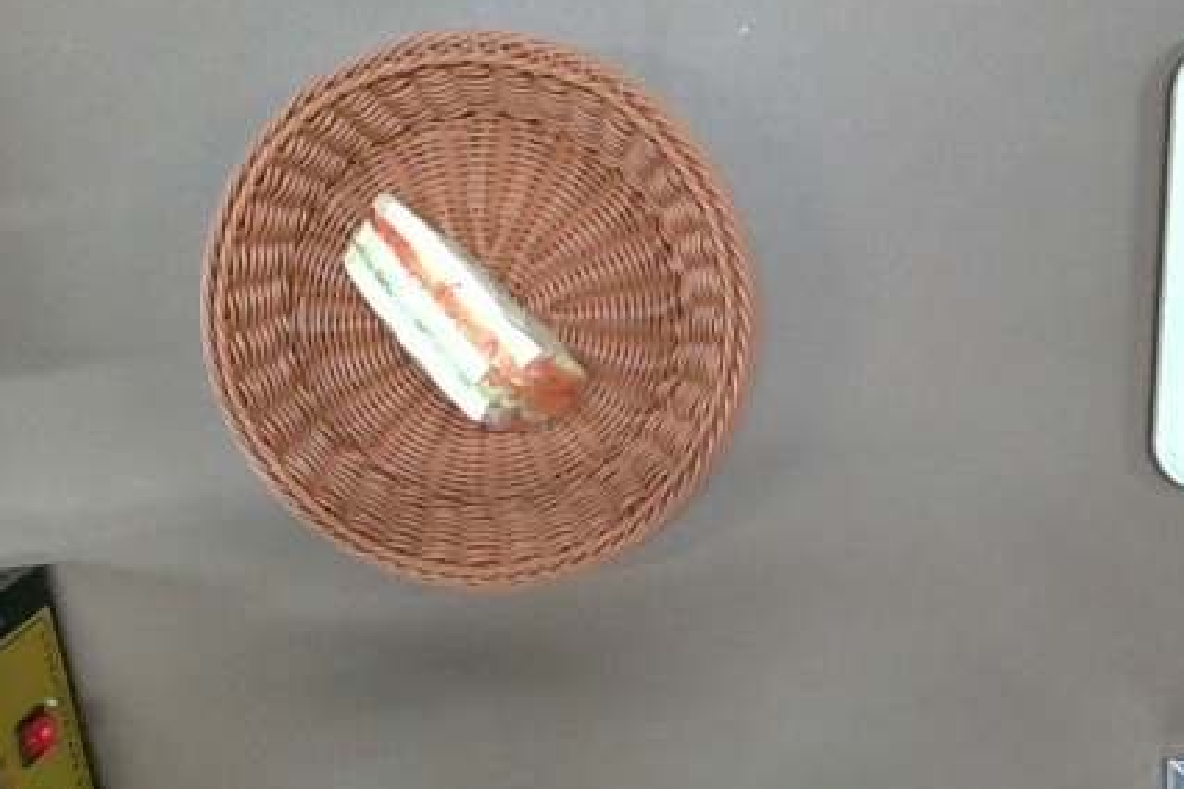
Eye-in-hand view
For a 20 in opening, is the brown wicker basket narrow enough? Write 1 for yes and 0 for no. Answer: 1
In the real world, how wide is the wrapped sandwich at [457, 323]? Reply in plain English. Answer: From the image, the width of the wrapped sandwich at [457, 323] is estimated at 2.1 in.
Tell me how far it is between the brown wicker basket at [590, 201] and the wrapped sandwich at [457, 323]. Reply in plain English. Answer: The distance of the brown wicker basket at [590, 201] from the wrapped sandwich at [457, 323] is about 5.0 in.
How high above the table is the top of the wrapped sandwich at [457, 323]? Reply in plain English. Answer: The top of the wrapped sandwich at [457, 323] is 5.2 in above the table.
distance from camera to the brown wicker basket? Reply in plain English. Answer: Relative to the camera, the brown wicker basket sits at a depth of 23.5 in.
